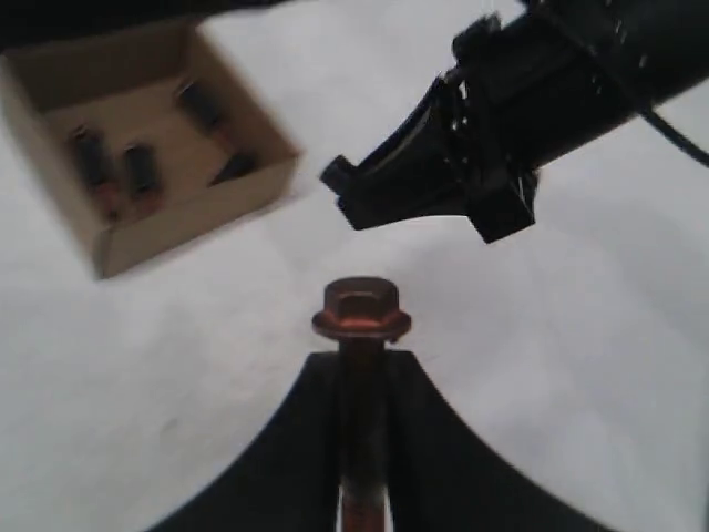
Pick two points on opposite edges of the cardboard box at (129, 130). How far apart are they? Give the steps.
Actual size: about 15.6 cm
Edges: (38, 173), (240, 80)
Size in pixels = sqrt((240 - 38)^2 + (173 - 80)^2) = 222 px
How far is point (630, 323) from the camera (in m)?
0.505
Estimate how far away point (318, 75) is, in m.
0.544
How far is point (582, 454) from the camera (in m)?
0.404
